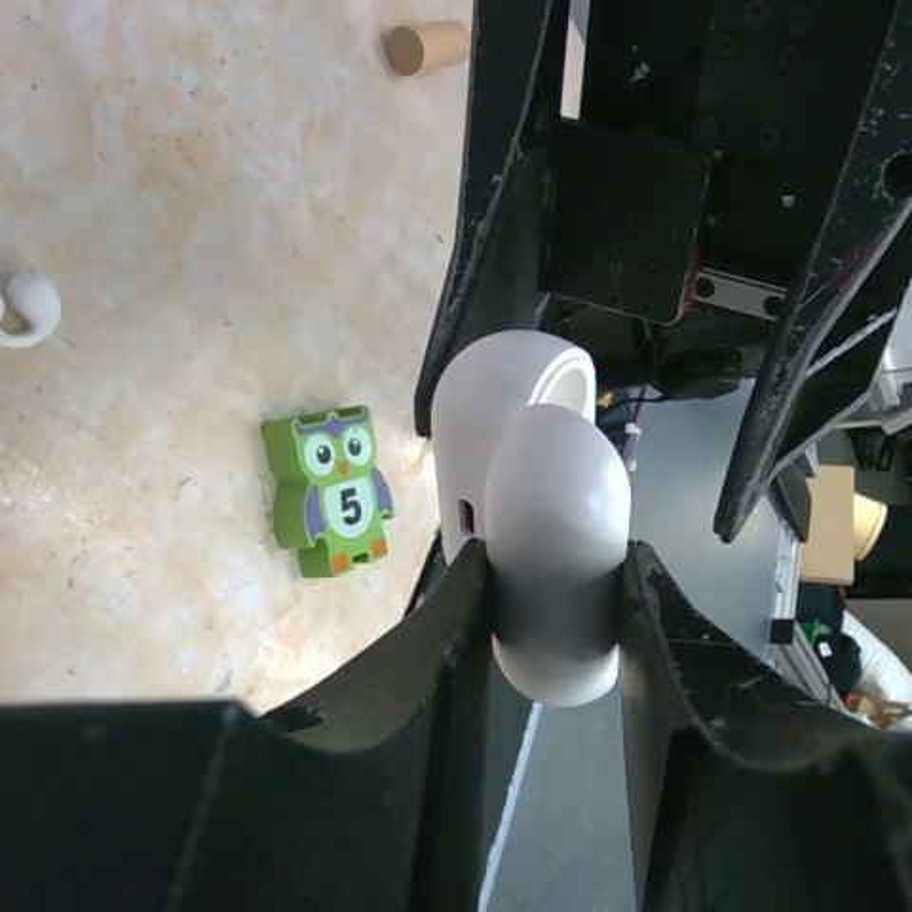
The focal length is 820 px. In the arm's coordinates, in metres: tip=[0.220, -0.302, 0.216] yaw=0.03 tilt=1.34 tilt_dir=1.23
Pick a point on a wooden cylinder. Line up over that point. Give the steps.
Wooden cylinder: pixel (426, 46)
Where the gripper would land: (19, 608)
Error right in the image ≈ 0.135 m
Error up in the image ≈ 0.300 m
Image right, in the arm's axes = (cos(yaw), sin(yaw)) = (cos(0.03), sin(0.03)) = (1.000, 0.030)
Image up, in the arm's axes = (-sin(yaw), cos(yaw)) = (-0.030, 1.000)
Move = error right × image right + error up × image up = 0.135 × (1.000, 0.030) + 0.300 × (-0.030, 1.000) = (0.126, 0.304) m
Target = tip + move = (0.220, -0.302) + (0.126, 0.304) = (0.346, 0.002) m
Length of the move = √(0.126² + 0.304²) = 0.329 m
Lined up before moving (within 0.02 m)? 0.329 ≥ 0.02, so no
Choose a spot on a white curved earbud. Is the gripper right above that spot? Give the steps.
White curved earbud: pixel (35, 299)
Where the gripper would land: (19, 608)
Error right in the image ≈ -0.018 m
Error up in the image ≈ 0.095 m
Image right, in the arm's axes = (cos(yaw), sin(yaw)) = (cos(0.03), sin(0.03)) = (1.000, 0.030)
Image up, in the arm's axes = (-sin(yaw), cos(yaw)) = (-0.030, 1.000)
Move = error right × image right + error up × image up = -0.018 × (1.000, 0.030) + 0.095 × (-0.030, 1.000) = (-0.021, 0.094) m
Target = tip + move = (0.220, -0.302) + (-0.021, 0.094) = (0.199, -0.208) m
Length of the move = √((-0.021)² + 0.094²) = 0.096 m
Lined up (within 0.02 m)? 0.096 ≥ 0.02, so no
